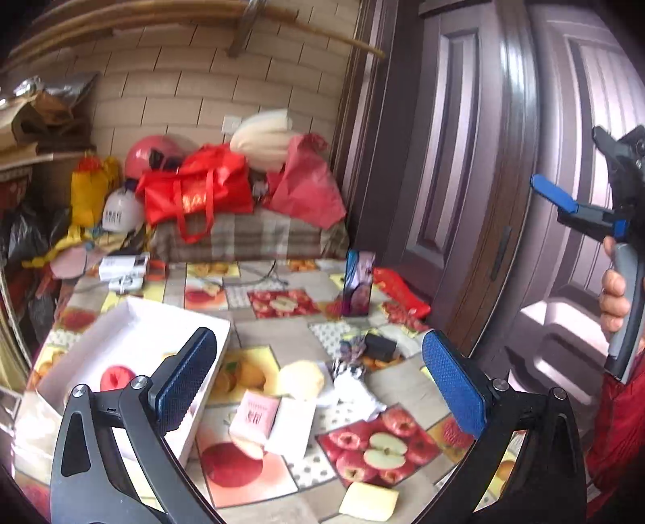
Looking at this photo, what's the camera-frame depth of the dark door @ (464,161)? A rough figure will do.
About 0.72 m.
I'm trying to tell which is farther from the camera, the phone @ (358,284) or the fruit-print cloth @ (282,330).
The phone.
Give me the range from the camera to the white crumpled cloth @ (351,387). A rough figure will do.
Close to 0.35 m.
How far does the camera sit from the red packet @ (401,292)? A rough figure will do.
Maybe 0.96 m.
